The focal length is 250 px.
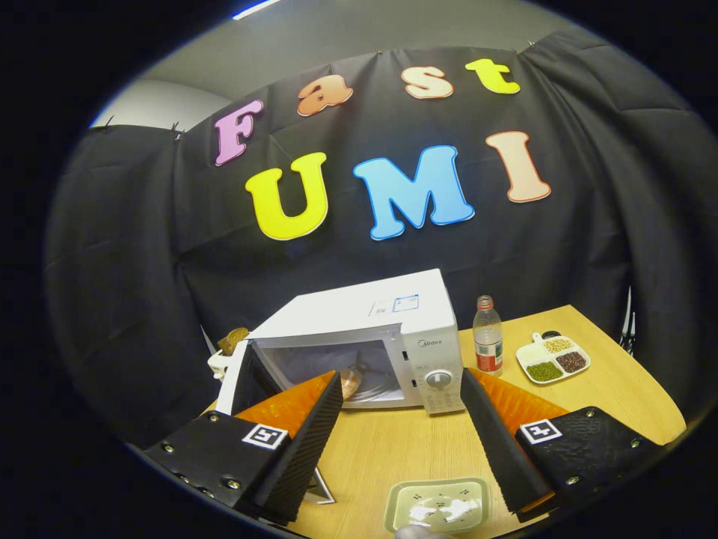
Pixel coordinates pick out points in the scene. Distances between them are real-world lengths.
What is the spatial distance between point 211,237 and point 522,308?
4.026 ft

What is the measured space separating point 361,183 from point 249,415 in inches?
30.25

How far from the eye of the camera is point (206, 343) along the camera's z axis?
84.9cm

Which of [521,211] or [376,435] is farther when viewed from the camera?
[521,211]

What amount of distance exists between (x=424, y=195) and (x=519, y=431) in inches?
29.27

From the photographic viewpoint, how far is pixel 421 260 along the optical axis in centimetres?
74.3

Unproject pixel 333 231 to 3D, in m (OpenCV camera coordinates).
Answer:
(-0.089, -0.143, 0.791)

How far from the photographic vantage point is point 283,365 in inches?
18.26

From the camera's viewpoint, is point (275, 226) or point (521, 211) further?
point (275, 226)

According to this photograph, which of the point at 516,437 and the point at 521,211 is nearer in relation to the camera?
the point at 516,437

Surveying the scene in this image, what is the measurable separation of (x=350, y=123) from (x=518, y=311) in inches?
37.91

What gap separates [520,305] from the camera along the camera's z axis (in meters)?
0.670

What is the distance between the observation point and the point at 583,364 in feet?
0.936

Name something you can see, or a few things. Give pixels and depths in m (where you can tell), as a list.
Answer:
- white box-shaped microwave oven [374, 318]: 0.382 m
- round crumb-coated food [348, 382]: 0.466 m
- pale green rectangular dish [437, 505]
- clear plastic bottle [488, 344]

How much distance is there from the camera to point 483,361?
1.331 feet

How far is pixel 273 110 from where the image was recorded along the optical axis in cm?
75.0

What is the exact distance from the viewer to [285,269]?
85.5cm

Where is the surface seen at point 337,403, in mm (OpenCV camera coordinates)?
(-17, 93, 126)
